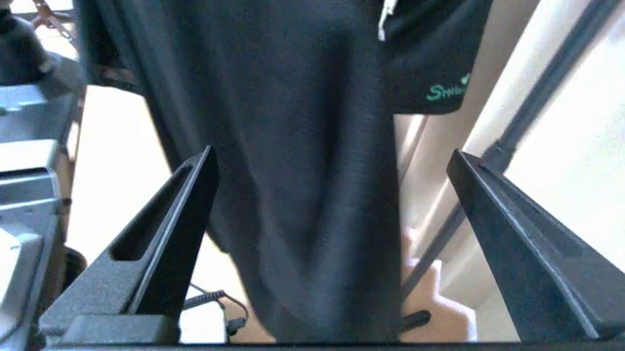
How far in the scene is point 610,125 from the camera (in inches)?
20.39

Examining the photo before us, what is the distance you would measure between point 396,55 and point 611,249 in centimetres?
54.2

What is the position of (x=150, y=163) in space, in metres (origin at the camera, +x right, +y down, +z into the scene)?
(-0.708, -0.063, 1.382)

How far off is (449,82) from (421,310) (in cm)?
76.7

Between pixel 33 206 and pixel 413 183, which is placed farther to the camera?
pixel 413 183

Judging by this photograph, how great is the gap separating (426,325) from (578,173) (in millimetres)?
660

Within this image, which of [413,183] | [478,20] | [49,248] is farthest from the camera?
[413,183]

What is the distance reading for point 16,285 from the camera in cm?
29.8

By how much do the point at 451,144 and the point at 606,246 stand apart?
40.8 cm

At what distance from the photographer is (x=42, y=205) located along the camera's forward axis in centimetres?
36.8

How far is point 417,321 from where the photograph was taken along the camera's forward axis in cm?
101.7

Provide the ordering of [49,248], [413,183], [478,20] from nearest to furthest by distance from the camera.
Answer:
1. [49,248]
2. [478,20]
3. [413,183]

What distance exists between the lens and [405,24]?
0.561 metres

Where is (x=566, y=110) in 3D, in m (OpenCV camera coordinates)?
(0.477, -0.125, 0.576)

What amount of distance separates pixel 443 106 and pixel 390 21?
0.719 ft

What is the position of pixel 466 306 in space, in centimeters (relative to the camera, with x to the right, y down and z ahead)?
(53.2, 44.2, 106.4)

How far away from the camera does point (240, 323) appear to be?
804mm

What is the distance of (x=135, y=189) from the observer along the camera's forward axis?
4.229 ft

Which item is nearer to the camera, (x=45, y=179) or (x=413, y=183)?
(x=45, y=179)

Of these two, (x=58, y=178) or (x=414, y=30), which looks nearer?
(x=58, y=178)

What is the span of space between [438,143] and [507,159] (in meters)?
0.606

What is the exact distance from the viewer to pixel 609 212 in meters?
0.564

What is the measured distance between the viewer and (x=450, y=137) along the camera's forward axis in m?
0.886
